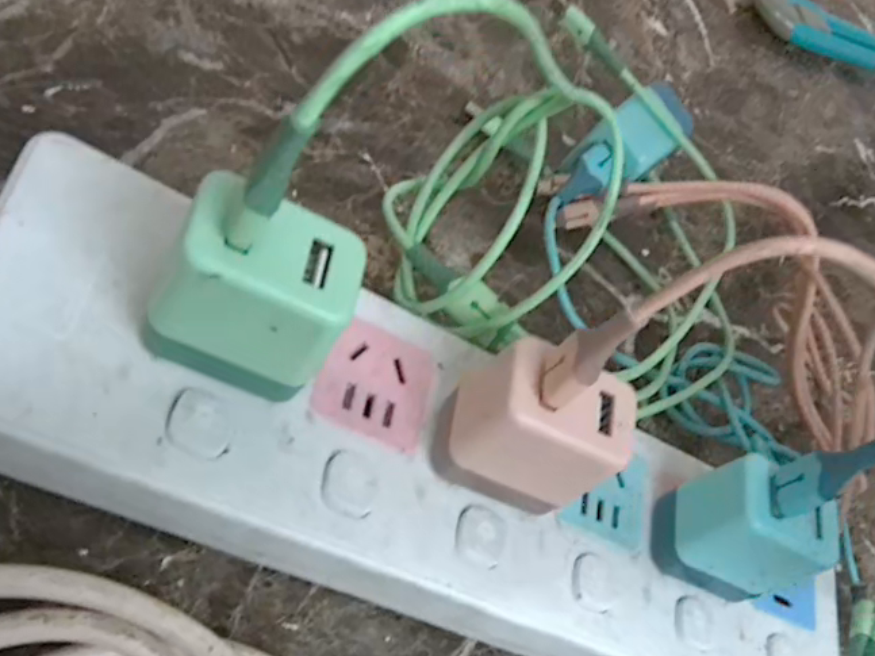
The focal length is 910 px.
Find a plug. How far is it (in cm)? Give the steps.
Pixel: (246, 319)
Edges: (219, 380), (297, 204)
Span in pixels = sqrt((297 - 219)^2 + (380 - 204)^2) = 193 px
Real span: about 4.7 cm
Depth = focal length * real span / span in pixels = 910 * 4.7 / 193 = 22.2 cm
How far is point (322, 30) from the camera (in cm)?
33.8
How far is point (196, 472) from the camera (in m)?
0.223
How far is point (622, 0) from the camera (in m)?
0.460
